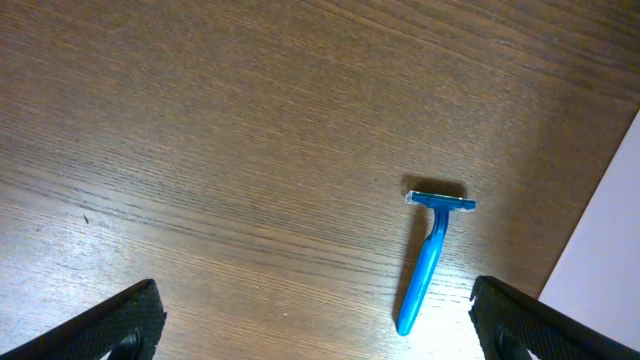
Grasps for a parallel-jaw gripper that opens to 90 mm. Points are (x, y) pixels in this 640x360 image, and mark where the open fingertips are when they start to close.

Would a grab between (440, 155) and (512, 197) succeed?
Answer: No

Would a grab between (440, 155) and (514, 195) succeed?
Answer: No

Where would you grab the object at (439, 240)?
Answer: [[396, 259], [444, 274]]

